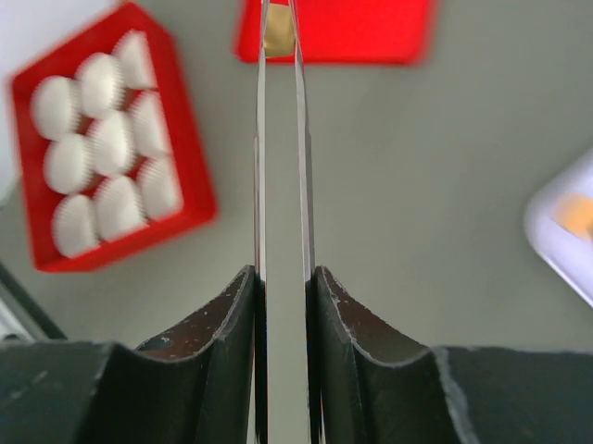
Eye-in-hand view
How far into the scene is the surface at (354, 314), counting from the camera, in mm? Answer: The depth is 95 mm.
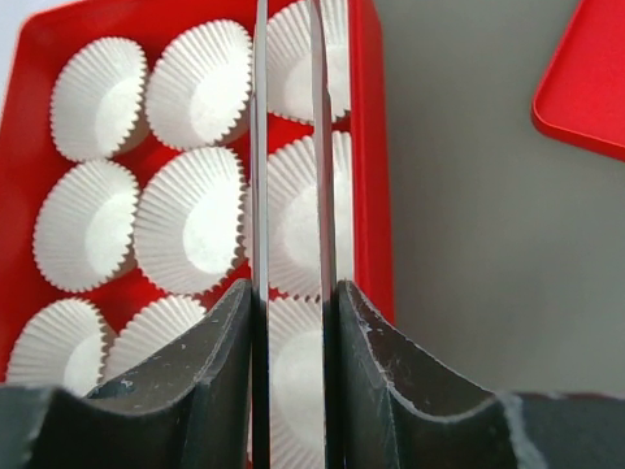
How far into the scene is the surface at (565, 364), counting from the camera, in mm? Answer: The depth is 211 mm.
